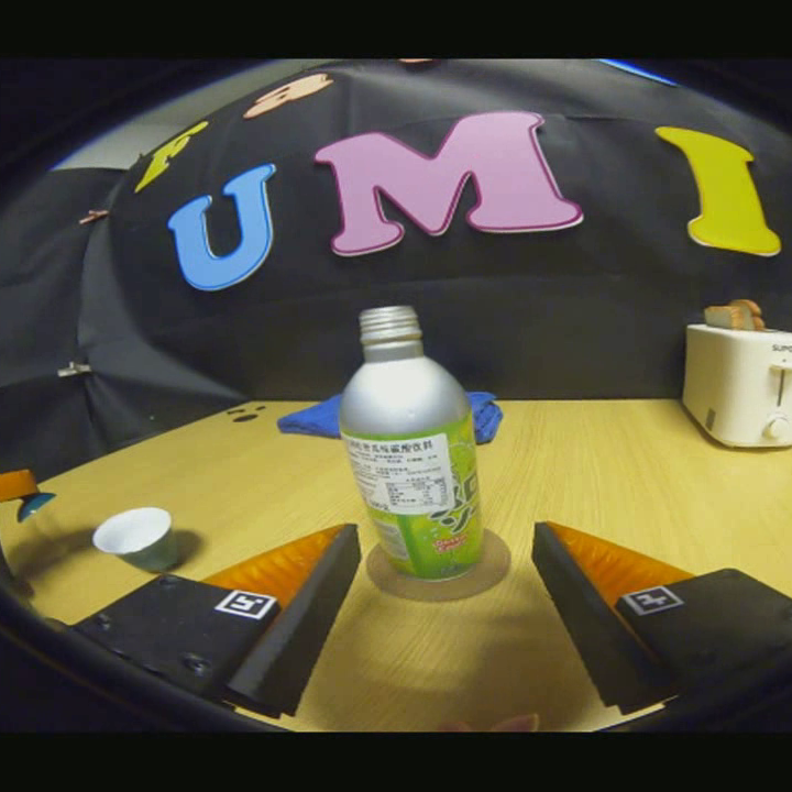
Pushing the round brown coaster located at [404, 586] to the blue cloth towel located at [316, 419] moves it, in depth from the camera, farther
Pushing the green label to the blue cloth towel located at [316, 419] moves it, in depth from the camera, farther
Looking at the image, the blue cloth towel located at [316, 419] is positioned relative to the round brown coaster located at [404, 586] in this vertical direction: up.
